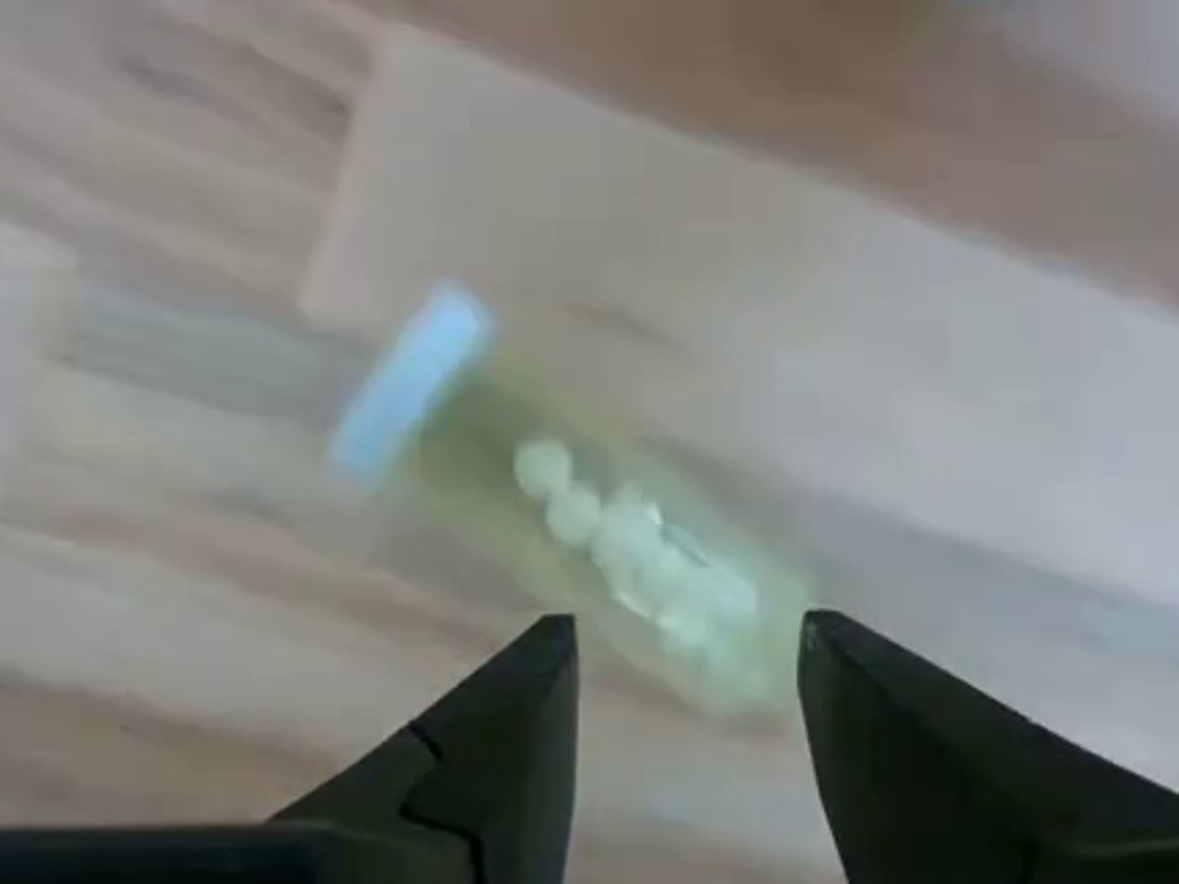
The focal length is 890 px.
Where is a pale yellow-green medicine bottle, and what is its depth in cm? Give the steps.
Location: (525, 473)
Edges: (540, 599), (639, 446)
Span in pixels = sqrt((639 - 540)^2 + (599 - 446)^2) = 182 px
True span: about 2.7 cm
Depth = focal length * true span / span in pixels = 890 * 2.7 / 182 = 13.2 cm
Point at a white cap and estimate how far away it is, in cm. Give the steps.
Location: (440, 345)
Edges: (338, 472), (476, 300)
Span in pixels = sqrt((476 - 338)^2 + (472 - 300)^2) = 221 px
True span: about 3.2 cm
Depth = focal length * true span / span in pixels = 890 * 3.2 / 221 = 12.9 cm
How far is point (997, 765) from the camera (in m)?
0.066
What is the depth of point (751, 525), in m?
0.134
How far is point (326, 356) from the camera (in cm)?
12.6
